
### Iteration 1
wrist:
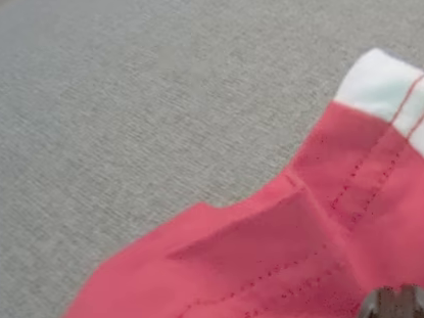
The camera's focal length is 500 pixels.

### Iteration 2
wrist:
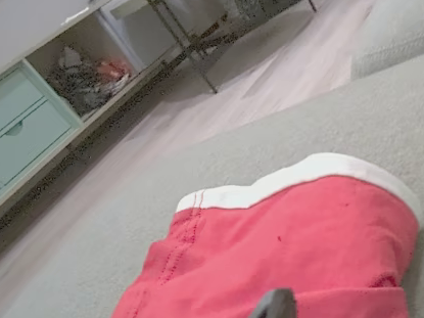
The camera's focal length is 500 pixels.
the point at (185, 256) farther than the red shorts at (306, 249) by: 69 mm
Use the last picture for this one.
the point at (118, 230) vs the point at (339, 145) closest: The point at (339, 145)
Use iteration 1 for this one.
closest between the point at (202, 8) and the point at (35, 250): The point at (35, 250)
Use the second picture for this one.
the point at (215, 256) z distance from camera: 268 mm
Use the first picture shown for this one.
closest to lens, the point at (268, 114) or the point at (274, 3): The point at (268, 114)
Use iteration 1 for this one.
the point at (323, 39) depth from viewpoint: 203 mm
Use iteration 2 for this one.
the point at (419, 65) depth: 402 mm
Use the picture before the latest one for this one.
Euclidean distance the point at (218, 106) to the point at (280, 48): 37 mm
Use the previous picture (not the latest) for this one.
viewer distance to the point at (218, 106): 198 mm
